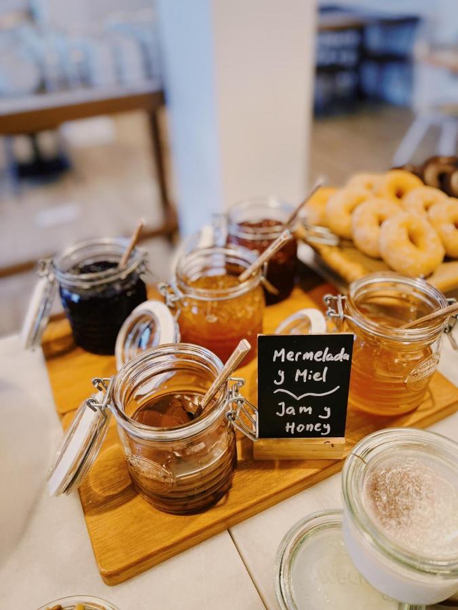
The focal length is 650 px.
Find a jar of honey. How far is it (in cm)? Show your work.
Pixel: (160, 428)
Edge pixels: (56, 459), (250, 404)
Size in pixels = √((250 - 56)² + (459 - 404)²) = 202 px
Physical size ≈ 14.4 cm
Depth = focal length · physical size / size in pixels = 650 · 14.4 / 202 = 46.3 cm
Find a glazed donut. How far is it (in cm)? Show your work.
Pixel: (410, 245)
Edge pixels: (386, 219), (434, 269)
Size in pixels = √((434 - 386)² + (269 - 219)²) = 69 px
Physical size ≈ 6.8 cm
Depth = focal length · physical size / size in pixels = 650 · 6.8 / 69 = 64.1 cm
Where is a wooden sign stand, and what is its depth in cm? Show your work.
Pixel: (298, 449)
Edge pixels: (253, 449), (345, 448)
Size in pixels = √((345 - 253)² + (449 - 448)²) = 92 px
Physical size ≈ 7.2 cm
Depth = focal length · physical size / size in pixels = 650 · 7.2 / 92 = 50.9 cm
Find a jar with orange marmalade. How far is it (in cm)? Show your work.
Pixel: (218, 299)
Edge pixels: (203, 248), (245, 362)
Size in pixels = √((245 - 203)² + (362 - 248)²) = 121 px
Physical size ≈ 10.8 cm
Depth = focal length · physical size / size in pixels = 650 · 10.8 / 121 = 58.0 cm
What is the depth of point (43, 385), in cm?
62.8
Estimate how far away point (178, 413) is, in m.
0.48
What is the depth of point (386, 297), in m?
0.59
